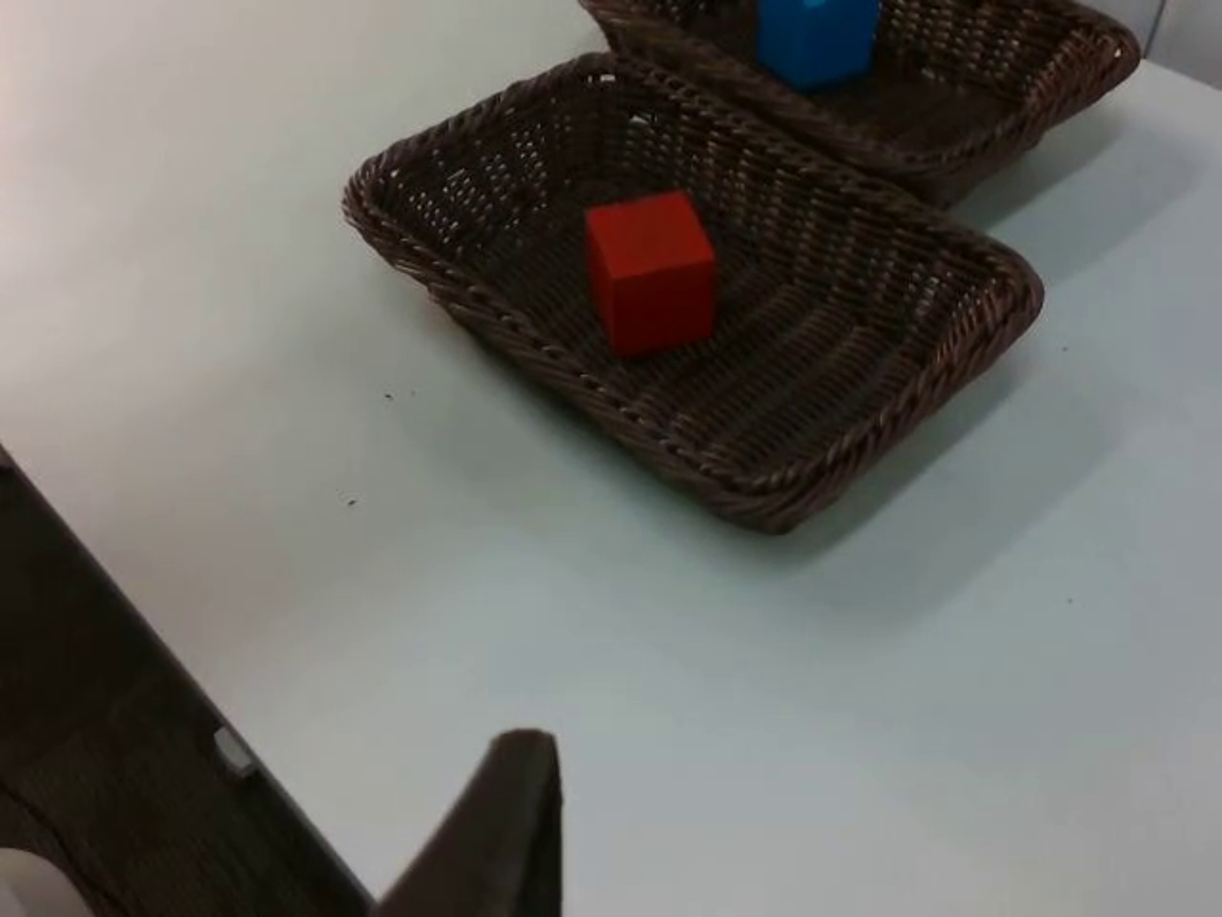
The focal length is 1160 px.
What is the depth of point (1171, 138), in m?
0.673
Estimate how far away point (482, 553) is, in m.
0.487
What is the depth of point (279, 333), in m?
0.581
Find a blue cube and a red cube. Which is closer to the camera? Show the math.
Blue cube: pixel (816, 42), depth ≈ 65.8 cm
Red cube: pixel (646, 247), depth ≈ 51.8 cm
Depths: 51.8 < 65.8
Closer: red cube
